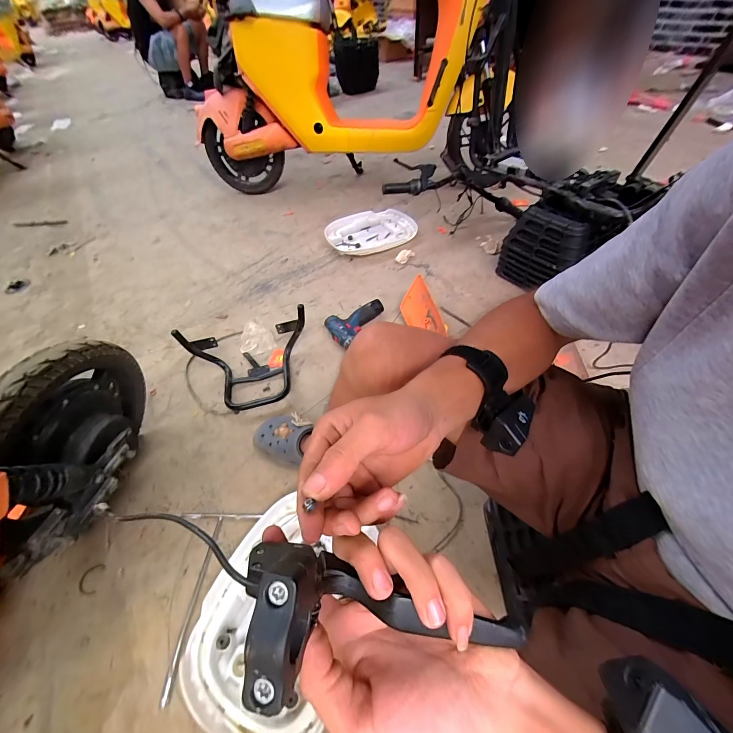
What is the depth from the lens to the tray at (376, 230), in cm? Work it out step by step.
Edges: (328, 243), (414, 221)
Real size parallel to the image plane ≈ 36.3 cm
Size in pixels = √((414 − 328)² + (243 − 221)²) = 89 px
Focal length ≈ 330 px
Distance = focal length × real size ÷ size in pixels = 330 × 36.3 ÷ 89 = 134.6 cm
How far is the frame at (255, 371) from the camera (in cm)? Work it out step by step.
Edges: (170, 333), (304, 306)
Real size parallel to the image plane ≈ 35.7 cm
Size in pixels = √((304 − 170)² + (333 − 306)²) = 137 px
Distance = focal length × real size ÷ size in pixels = 330 × 35.7 ÷ 137 = 86.0 cm
